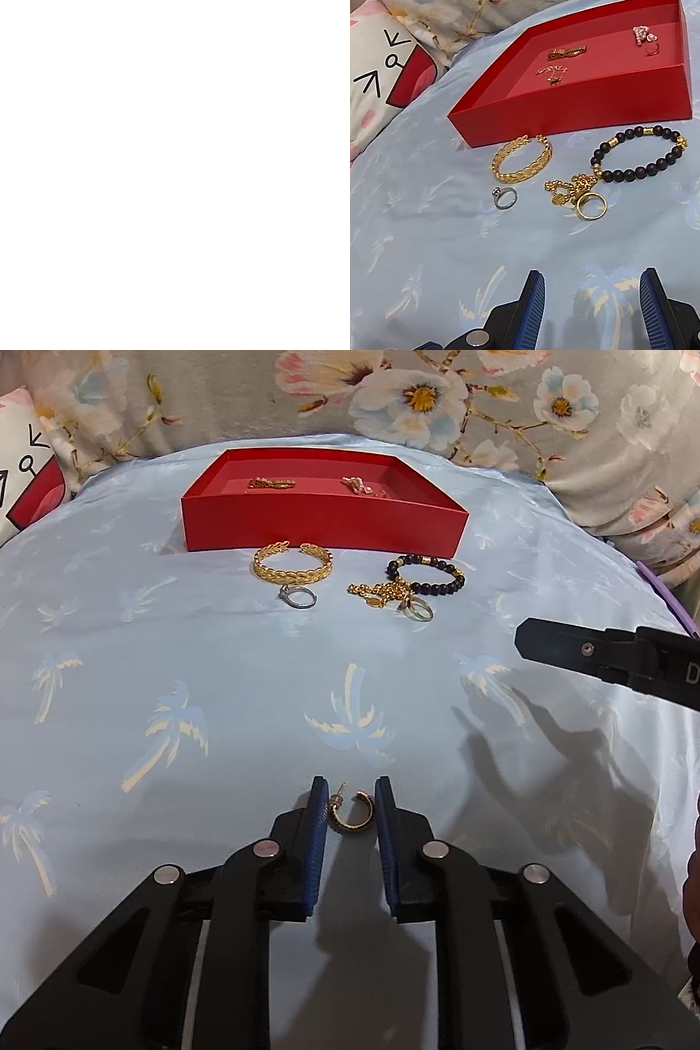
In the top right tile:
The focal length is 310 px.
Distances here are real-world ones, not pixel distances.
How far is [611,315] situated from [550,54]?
0.381 m

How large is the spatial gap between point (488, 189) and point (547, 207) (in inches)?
2.89

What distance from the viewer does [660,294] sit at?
9.1 cm

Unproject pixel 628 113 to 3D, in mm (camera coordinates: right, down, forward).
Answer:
(83, -51, 238)

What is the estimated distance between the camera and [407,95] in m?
0.691

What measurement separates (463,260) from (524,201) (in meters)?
0.068

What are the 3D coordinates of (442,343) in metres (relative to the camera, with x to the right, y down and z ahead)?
(-0.063, 0.112, 0.184)

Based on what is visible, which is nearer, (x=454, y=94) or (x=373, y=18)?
(x=454, y=94)

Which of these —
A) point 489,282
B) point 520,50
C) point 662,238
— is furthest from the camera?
point 520,50

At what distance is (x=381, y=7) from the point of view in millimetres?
701

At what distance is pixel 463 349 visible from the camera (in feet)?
0.243

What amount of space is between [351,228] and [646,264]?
39.5cm

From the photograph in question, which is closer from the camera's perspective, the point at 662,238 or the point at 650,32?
the point at 662,238

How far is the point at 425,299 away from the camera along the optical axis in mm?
222

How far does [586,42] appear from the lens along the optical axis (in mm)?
428

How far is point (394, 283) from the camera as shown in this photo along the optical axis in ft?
0.838

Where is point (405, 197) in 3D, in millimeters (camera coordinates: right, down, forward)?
(-147, 24, 356)

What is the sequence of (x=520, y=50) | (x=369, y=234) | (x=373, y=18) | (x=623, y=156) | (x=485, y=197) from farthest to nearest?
(x=373, y=18)
(x=520, y=50)
(x=369, y=234)
(x=485, y=197)
(x=623, y=156)

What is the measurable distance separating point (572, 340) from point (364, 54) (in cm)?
73.0

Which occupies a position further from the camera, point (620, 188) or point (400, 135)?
point (400, 135)

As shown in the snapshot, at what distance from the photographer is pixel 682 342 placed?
66 millimetres

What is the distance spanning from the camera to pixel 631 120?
9.48 inches

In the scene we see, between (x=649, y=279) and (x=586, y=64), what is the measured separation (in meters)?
0.328
